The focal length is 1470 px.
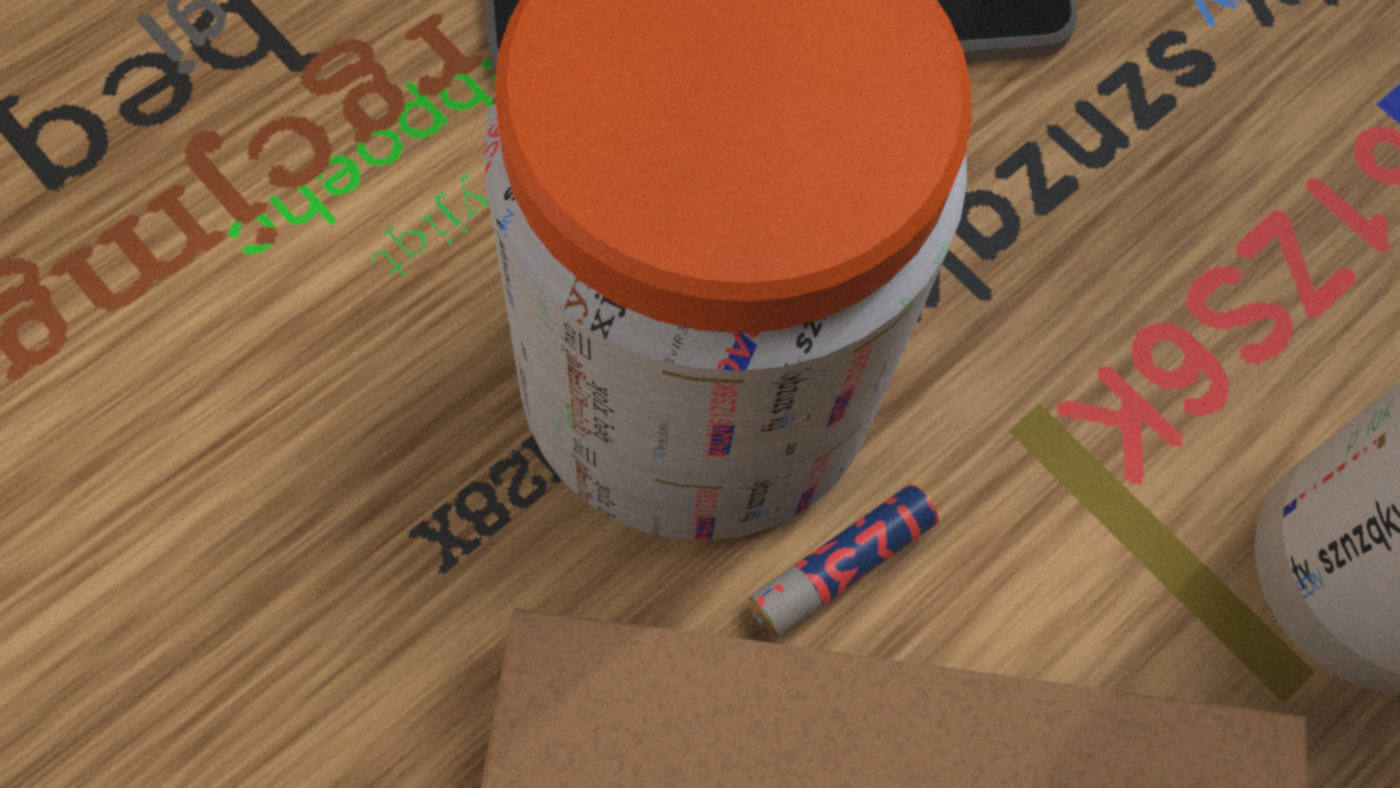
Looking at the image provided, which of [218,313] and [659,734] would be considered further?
[218,313]

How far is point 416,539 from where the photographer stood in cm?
31.4

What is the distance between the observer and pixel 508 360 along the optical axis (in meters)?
0.33

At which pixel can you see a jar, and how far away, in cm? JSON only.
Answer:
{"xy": [719, 239], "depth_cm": 21.3}

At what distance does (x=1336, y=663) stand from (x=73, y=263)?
11.43 inches

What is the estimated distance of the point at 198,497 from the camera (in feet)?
1.03

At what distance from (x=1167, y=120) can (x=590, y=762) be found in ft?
0.70

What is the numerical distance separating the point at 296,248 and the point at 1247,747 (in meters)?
0.23

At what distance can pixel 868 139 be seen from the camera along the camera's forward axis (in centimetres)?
22.0

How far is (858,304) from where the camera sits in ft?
0.75

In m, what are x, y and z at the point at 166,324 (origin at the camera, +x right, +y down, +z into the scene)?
(-0.120, -0.016, 0.330)

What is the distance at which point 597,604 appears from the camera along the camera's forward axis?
0.31m

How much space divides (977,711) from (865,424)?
5.9 cm

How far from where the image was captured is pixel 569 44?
224 mm

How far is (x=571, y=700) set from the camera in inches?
10.72

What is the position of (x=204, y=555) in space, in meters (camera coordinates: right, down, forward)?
(-0.105, 0.034, 0.311)

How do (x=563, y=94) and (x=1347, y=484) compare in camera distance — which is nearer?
(x=563, y=94)
